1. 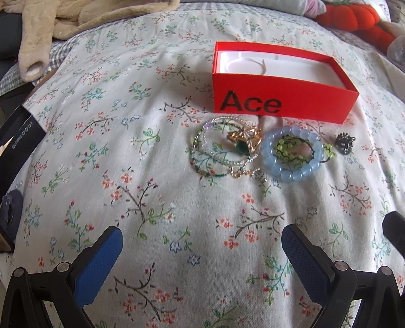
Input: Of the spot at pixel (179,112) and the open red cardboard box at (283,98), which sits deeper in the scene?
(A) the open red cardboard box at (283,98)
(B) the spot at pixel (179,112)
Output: B
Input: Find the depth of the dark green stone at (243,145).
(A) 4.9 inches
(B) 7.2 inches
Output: B
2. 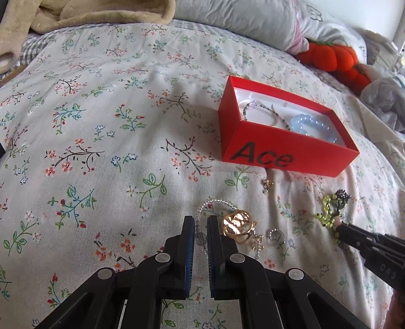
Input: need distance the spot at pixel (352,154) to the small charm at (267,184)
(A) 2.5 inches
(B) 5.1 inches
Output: B
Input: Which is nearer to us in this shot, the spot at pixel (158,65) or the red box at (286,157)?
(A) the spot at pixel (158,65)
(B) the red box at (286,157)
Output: B
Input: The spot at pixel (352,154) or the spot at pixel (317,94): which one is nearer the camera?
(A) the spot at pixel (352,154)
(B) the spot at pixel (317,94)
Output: A
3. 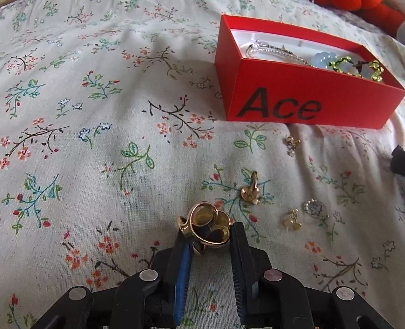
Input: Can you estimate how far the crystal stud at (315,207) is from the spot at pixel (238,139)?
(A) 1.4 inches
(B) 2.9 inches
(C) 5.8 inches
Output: B
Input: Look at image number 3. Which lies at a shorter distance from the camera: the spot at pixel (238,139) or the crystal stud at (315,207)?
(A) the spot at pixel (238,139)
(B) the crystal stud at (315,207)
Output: B
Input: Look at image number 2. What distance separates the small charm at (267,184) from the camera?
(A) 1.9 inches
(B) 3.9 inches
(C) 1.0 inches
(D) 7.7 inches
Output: D
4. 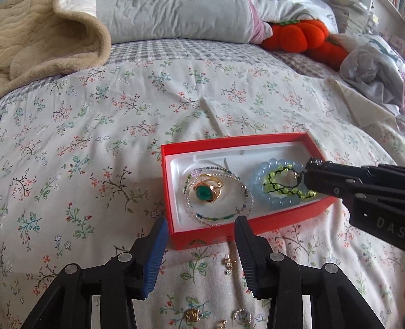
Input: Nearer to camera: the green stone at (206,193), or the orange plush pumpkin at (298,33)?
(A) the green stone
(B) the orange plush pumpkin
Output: A
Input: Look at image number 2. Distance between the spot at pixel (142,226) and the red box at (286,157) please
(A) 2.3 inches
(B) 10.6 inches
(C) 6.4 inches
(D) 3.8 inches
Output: C
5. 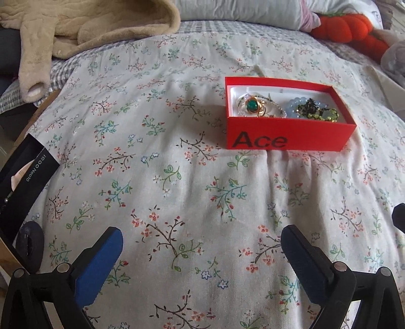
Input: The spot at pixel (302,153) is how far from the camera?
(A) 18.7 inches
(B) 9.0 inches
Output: B
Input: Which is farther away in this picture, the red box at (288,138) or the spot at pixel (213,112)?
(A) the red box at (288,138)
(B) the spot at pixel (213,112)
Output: B
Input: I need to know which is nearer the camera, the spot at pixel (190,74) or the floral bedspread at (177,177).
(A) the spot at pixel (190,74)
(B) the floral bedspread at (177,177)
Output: B
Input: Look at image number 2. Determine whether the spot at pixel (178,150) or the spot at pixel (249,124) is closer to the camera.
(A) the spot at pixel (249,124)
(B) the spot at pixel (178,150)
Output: A
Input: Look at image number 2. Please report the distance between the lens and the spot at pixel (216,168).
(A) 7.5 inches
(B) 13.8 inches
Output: A
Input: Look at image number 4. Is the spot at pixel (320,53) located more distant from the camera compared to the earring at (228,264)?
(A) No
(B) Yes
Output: B
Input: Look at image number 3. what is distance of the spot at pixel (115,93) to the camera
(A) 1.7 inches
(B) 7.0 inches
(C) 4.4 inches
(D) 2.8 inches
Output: B
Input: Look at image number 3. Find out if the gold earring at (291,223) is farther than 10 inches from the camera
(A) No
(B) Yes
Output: A
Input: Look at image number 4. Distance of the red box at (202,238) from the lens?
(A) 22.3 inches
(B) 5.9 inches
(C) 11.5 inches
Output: B
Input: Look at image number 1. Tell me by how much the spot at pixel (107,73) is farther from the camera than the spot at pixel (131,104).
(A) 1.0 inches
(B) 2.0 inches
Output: B
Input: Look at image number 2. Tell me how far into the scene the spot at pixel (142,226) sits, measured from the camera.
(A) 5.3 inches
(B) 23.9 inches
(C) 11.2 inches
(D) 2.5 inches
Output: A
